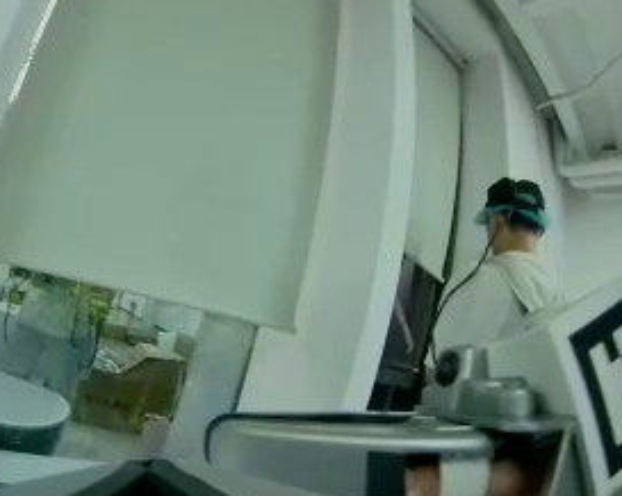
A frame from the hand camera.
Seen from the camera, the surface at (58,194) lies at a depth of 0.524 m.
Between the surface at (415,194) and the surface at (208,353), the one lying at greater depth is the surface at (415,194).
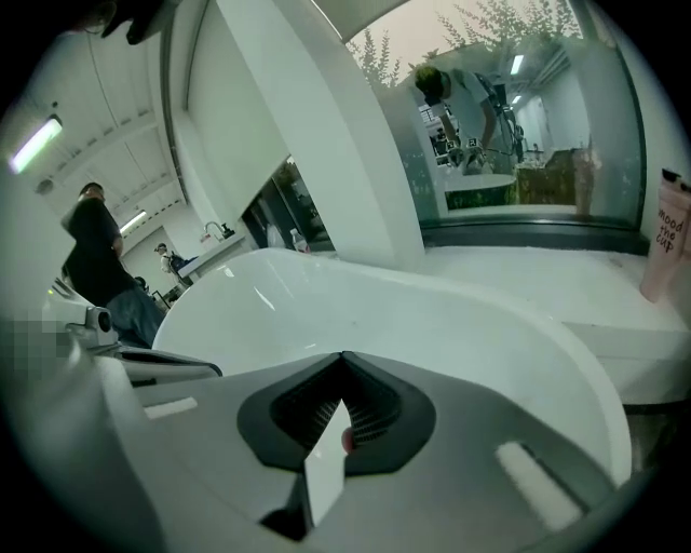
Seen from the camera, the surface at (299,229) lies at a depth of 1.268 m.
Between the surface at (334,146) and the surface at (289,226), the one lying at greater depth is the surface at (289,226).
